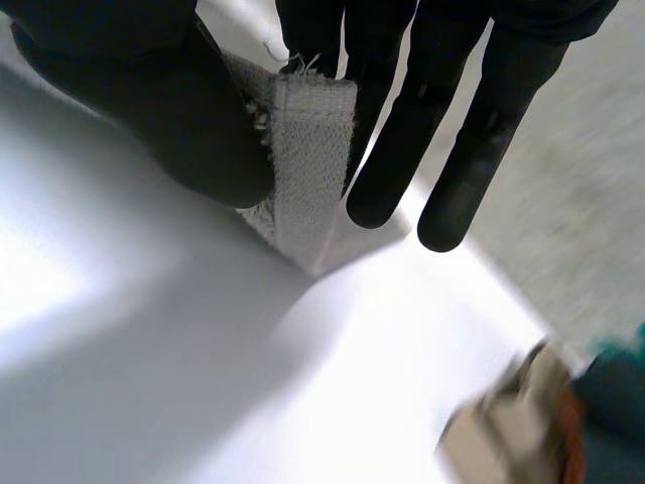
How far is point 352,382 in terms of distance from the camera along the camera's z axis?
0.243 meters

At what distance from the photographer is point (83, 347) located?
0.520 feet

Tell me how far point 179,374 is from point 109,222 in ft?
0.287

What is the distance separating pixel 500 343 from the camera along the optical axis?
0.430 meters

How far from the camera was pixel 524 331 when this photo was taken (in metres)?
0.508

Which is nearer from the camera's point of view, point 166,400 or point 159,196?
point 166,400

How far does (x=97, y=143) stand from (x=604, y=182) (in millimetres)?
575

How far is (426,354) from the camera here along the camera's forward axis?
1.037 ft

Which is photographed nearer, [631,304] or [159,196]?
[159,196]

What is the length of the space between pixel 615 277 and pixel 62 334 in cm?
62.5

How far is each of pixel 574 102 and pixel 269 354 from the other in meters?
0.521

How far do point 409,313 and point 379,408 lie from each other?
11.4 cm

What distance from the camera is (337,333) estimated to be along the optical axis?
0.263m

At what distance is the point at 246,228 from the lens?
0.270 meters

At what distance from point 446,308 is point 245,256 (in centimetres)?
23.4

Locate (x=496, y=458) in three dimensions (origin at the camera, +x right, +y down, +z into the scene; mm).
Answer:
(109, 135, 242)

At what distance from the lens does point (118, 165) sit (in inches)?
9.15

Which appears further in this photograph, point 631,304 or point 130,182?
point 631,304

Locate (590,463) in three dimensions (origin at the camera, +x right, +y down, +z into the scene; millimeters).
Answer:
(140, 116, 203)

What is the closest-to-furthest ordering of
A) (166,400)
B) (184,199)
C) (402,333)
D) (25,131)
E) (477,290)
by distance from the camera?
(166,400), (25,131), (184,199), (402,333), (477,290)

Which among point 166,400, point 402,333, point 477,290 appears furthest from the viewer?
point 477,290

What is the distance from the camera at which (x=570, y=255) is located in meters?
0.549

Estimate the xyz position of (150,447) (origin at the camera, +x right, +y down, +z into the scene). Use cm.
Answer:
(-6.5, 8.0, 15.2)
